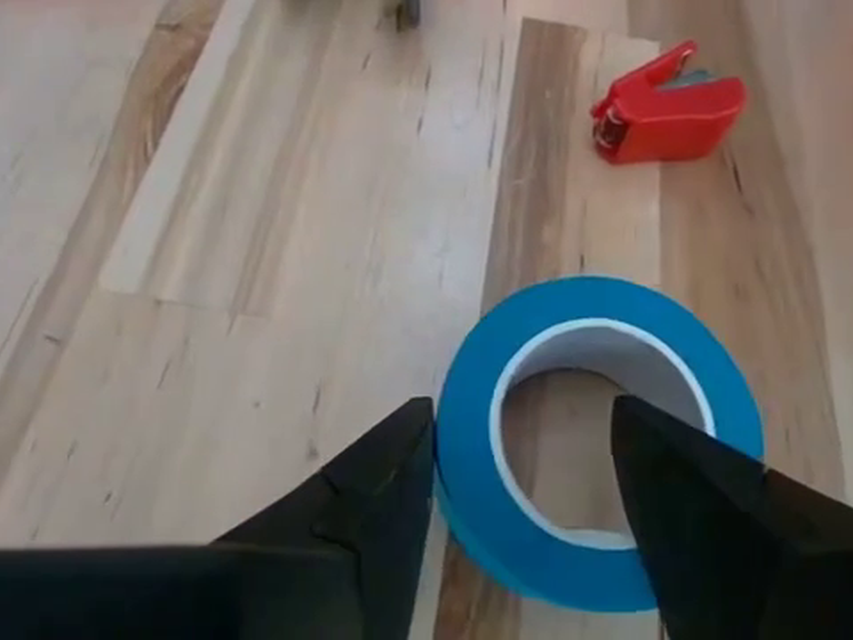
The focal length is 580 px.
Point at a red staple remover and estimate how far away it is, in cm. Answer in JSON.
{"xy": [667, 109], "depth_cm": 13.7}
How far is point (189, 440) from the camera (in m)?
0.11
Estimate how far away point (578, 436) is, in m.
0.12
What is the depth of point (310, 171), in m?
0.14
